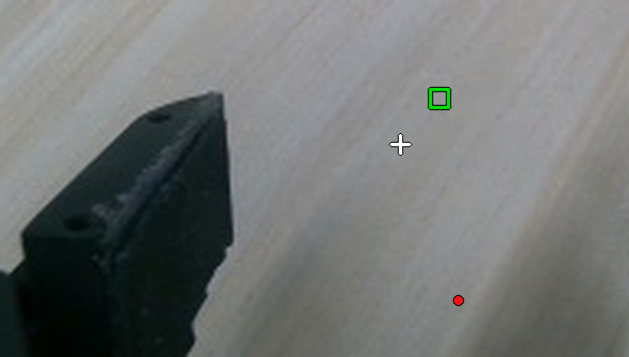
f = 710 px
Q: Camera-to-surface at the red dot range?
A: 4.7 in
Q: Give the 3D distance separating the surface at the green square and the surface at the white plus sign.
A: 0.5 in
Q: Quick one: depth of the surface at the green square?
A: 5.3 in
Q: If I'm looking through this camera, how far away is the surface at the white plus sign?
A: 5.2 in
